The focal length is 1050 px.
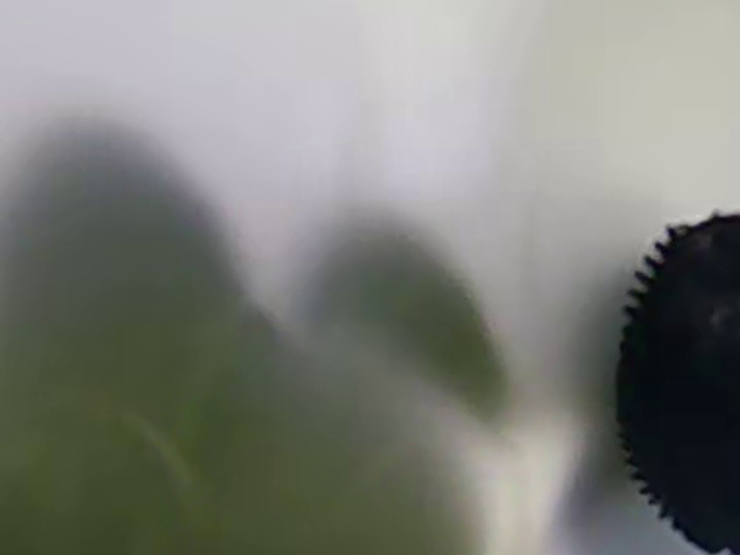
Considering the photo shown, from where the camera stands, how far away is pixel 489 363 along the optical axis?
0.298 feet

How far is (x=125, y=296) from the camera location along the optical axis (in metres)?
0.077

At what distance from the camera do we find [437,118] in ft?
0.292

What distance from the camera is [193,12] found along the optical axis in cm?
7.9

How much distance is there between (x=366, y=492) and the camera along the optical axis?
8.4 cm

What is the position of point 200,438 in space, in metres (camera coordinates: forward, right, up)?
(0.079, -0.013, -0.012)

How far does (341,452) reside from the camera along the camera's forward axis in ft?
0.275

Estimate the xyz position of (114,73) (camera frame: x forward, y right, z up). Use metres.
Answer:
(0.077, -0.017, 0.014)

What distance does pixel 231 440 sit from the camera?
0.263 feet

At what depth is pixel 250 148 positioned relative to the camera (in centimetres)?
8.1

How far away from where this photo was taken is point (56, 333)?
7.5cm
